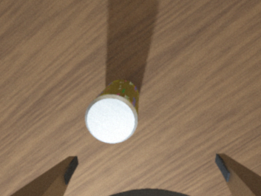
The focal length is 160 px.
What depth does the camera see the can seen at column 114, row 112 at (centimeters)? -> 20.2
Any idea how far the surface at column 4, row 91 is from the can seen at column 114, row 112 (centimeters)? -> 25.7
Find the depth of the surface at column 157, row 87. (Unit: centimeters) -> 31.3
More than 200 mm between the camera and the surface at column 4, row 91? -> yep
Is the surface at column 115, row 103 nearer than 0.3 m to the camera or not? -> yep
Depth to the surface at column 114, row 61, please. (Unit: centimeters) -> 30.6
